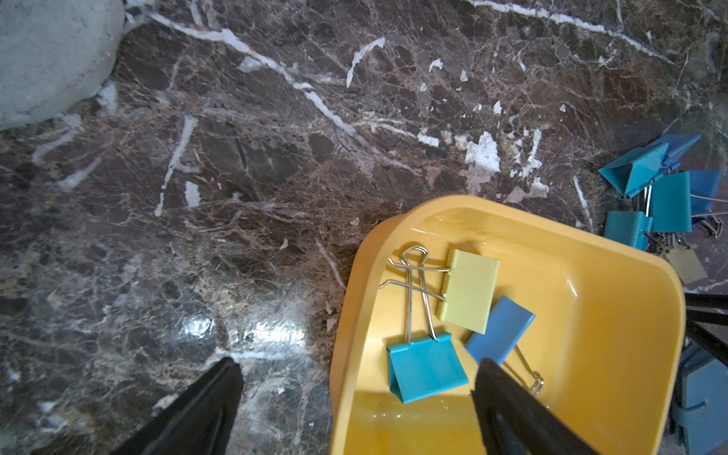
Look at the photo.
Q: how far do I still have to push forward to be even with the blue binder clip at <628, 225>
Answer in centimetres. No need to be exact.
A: The blue binder clip at <628, 225>: 14 cm.
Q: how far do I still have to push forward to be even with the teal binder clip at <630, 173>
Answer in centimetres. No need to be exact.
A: The teal binder clip at <630, 173>: 15 cm.
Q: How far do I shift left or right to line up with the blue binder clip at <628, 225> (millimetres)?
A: Roughly 241 mm to the right for the blue binder clip at <628, 225>.
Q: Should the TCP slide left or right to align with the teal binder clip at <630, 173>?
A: I'm going with right.
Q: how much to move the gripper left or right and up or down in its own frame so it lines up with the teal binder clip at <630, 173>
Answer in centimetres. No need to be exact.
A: In the tool frame, pointing the fingers straight at the teal binder clip at <630, 173> calls for a shift of 23 cm to the right and 3 cm up.
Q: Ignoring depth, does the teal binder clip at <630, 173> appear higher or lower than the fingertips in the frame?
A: The teal binder clip at <630, 173> is higher in the frame.
